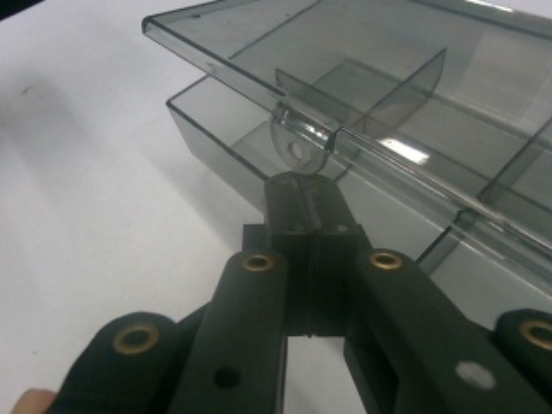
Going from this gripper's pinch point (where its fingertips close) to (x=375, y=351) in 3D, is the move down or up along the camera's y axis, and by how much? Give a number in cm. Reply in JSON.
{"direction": "down", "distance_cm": 1.9}

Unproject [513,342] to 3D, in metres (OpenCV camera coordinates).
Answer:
(0.035, 0.020, 0.055)

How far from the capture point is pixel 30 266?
0.183m

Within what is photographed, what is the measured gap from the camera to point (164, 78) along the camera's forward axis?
258mm

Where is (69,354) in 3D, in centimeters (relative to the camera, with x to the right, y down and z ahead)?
(-8.5, 6.1, 15.2)

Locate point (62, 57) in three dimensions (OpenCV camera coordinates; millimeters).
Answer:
(-174, -122, 302)

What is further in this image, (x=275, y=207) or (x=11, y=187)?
(x=11, y=187)

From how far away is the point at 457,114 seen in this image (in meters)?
0.190

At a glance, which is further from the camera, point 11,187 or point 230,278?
point 11,187

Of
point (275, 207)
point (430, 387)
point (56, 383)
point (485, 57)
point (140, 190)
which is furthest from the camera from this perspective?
point (140, 190)

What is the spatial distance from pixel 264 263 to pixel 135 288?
11.1cm

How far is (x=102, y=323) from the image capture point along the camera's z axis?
15.8cm

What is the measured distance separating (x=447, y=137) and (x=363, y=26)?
8.0cm

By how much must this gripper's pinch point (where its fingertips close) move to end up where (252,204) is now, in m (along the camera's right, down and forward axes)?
(-0.018, -0.008, 0.060)

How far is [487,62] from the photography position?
0.171 metres

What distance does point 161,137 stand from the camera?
22.2 cm

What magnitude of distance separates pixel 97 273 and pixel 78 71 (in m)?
0.188

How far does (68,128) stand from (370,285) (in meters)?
0.244

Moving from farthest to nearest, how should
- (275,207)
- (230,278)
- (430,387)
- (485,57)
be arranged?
1. (485,57)
2. (275,207)
3. (230,278)
4. (430,387)

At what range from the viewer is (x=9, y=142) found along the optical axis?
24.7cm

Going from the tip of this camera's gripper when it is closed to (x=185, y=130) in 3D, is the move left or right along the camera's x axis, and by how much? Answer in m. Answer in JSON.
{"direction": "left", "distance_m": 0.047}

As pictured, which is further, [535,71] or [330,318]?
[535,71]

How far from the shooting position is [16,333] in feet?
0.533

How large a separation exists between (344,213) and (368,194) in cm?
8.7

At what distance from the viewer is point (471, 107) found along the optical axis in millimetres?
190

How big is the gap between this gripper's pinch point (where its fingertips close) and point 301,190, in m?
0.016

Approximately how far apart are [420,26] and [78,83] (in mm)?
235
